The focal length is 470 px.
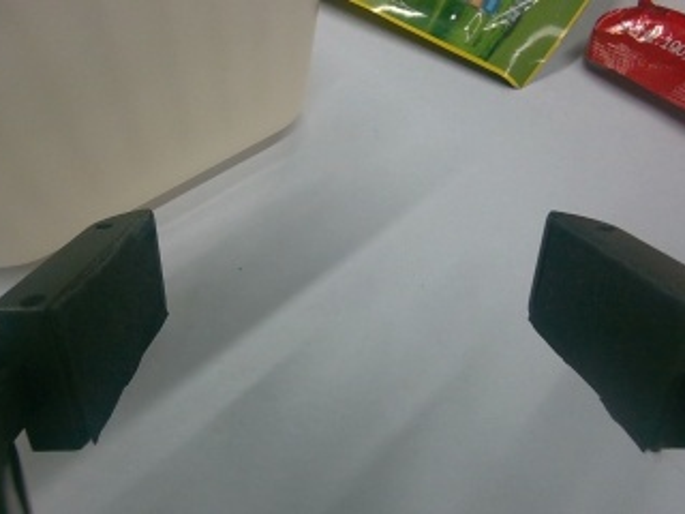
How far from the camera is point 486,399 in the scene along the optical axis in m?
0.131

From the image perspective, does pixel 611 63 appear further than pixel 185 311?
Yes

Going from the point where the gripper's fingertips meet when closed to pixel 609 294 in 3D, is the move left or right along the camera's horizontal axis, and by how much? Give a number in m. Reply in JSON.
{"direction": "right", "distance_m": 0.046}

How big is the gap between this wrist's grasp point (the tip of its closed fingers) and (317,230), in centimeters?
5.4

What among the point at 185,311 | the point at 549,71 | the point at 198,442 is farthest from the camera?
the point at 549,71

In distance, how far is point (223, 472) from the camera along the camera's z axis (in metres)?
0.111

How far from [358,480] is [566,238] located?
0.074m

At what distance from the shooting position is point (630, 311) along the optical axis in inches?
3.01

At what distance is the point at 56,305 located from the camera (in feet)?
0.204

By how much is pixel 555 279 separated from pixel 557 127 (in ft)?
0.484

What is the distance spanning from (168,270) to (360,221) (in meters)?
0.067

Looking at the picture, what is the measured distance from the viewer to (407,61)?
0.233m

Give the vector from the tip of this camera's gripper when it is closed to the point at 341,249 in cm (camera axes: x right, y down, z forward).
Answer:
(0.0, 0.2, 4.9)

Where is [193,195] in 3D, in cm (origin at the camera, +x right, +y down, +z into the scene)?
(-5.3, -2.2, 16.3)

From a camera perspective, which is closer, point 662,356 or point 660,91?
point 662,356

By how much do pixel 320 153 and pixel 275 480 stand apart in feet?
0.397

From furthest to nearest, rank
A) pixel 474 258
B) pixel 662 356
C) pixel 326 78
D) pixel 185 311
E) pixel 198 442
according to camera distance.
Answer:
pixel 326 78, pixel 474 258, pixel 185 311, pixel 198 442, pixel 662 356

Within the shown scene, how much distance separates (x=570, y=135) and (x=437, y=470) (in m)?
0.161

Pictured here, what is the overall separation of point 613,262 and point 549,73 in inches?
7.65

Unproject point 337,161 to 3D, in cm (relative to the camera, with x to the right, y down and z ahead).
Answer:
(-0.2, -3.7, 18.3)

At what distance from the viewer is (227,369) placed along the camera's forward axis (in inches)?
5.00

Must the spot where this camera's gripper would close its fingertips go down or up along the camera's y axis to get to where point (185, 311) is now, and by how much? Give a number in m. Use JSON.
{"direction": "down", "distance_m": 0.021}

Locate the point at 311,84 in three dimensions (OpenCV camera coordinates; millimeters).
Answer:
(-15, -79, 213)

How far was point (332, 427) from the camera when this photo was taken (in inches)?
4.76

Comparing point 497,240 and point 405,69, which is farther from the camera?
point 405,69

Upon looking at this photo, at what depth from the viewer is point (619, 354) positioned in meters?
0.079

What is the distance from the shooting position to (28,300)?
0.063 meters
